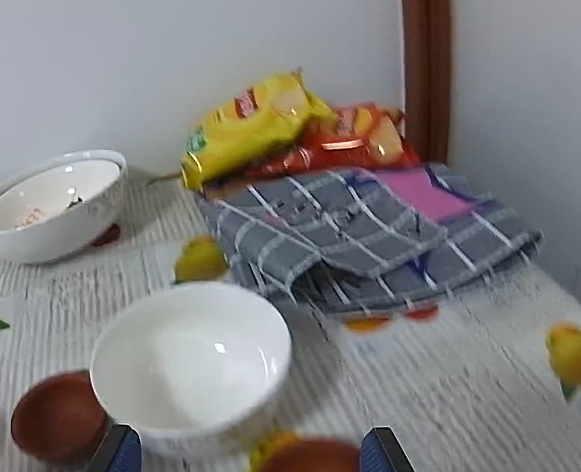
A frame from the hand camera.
true distance the surface at x=251, y=301 to the surface at x=322, y=31 (cm) ... 46.7
the surface at x=266, y=111 depth estimate (cm) ... 51.3
depth at the surface at x=75, y=217 (cm) ... 42.3
sensor-to-surface at x=322, y=31 distance (cm) ... 62.1
farther target (the surface at x=551, y=76, the surface at x=251, y=301) ... surface at x=551, y=76
the surface at x=551, y=76–the surface at x=300, y=388 distance (cm) ... 44.9
the surface at x=300, y=388 depth (cm) ... 31.0
